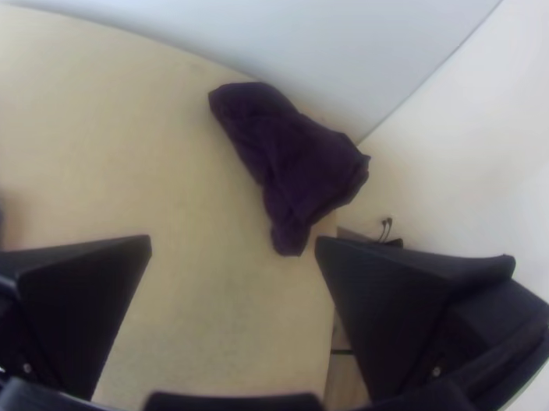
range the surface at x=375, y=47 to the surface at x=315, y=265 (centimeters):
58.2
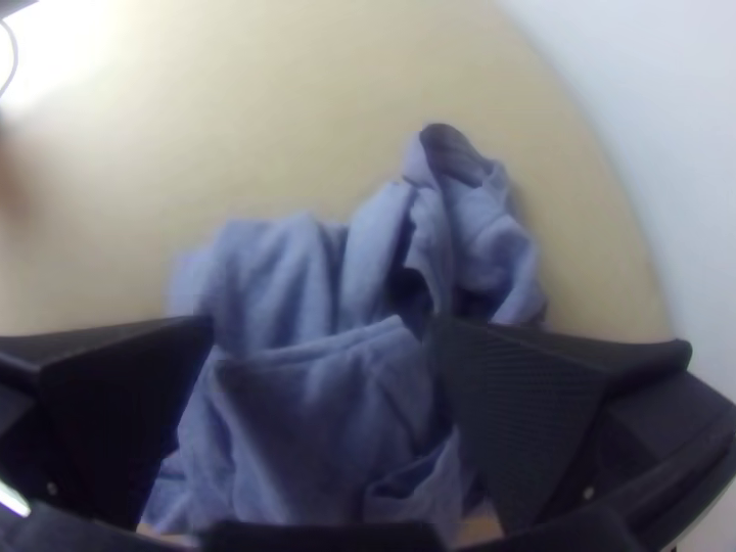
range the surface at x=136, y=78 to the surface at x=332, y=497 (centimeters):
32.3
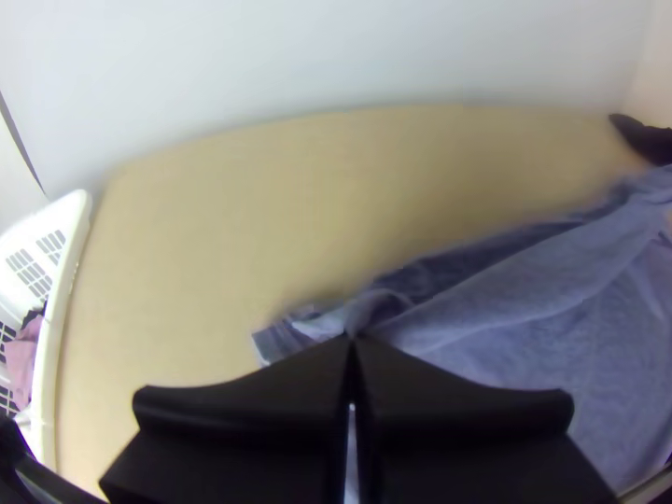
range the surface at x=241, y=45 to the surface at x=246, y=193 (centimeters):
35.1
